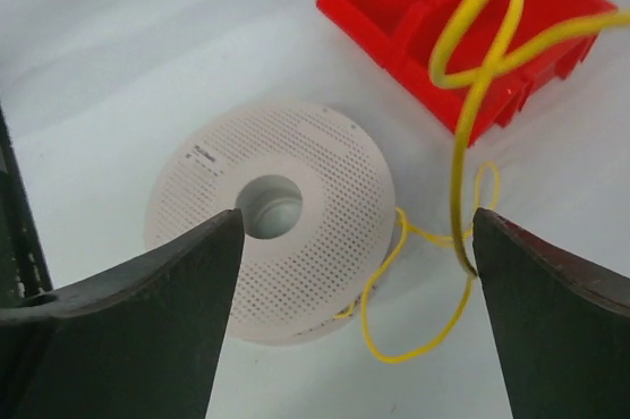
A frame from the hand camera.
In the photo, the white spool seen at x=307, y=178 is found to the left of the gripper.
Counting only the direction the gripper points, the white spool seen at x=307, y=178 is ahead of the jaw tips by 13.9 centimeters.
